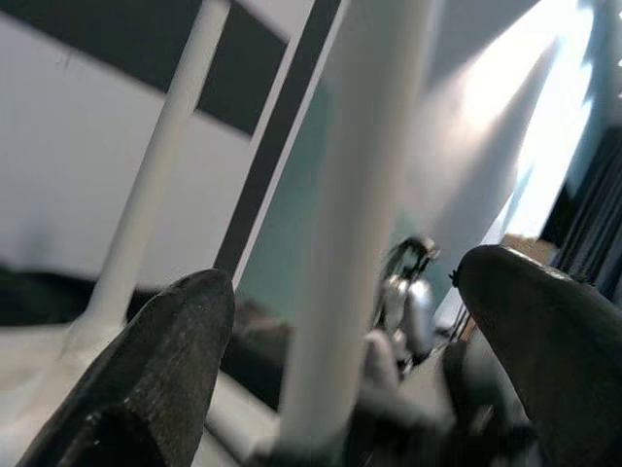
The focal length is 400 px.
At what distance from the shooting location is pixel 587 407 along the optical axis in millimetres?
62

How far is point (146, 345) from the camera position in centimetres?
6.3

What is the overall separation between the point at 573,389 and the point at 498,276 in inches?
1.13

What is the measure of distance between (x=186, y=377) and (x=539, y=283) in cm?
6.8

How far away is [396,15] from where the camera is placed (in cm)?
11.6

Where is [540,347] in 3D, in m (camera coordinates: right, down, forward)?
(0.042, 0.021, 0.073)

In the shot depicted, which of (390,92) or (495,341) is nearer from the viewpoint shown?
(495,341)

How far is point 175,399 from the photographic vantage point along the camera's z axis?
6.5cm

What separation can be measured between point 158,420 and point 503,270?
0.240 feet

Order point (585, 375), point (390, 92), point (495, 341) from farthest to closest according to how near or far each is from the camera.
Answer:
point (390, 92) > point (495, 341) > point (585, 375)

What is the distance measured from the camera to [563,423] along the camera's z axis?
0.065 metres

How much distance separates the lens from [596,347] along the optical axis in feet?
0.203

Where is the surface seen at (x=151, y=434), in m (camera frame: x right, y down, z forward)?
(-0.024, 0.029, 0.058)

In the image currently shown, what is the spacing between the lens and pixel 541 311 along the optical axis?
7.4 centimetres

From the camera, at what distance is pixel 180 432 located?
2.63 inches

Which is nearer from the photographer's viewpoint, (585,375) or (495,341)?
(585,375)

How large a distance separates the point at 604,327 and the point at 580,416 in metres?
0.015

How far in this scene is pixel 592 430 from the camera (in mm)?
61

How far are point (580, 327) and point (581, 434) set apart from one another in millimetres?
17

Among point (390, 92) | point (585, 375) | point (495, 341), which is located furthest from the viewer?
point (390, 92)

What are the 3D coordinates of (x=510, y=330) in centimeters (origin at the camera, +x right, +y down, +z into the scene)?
(4.1, 2.0, 8.2)
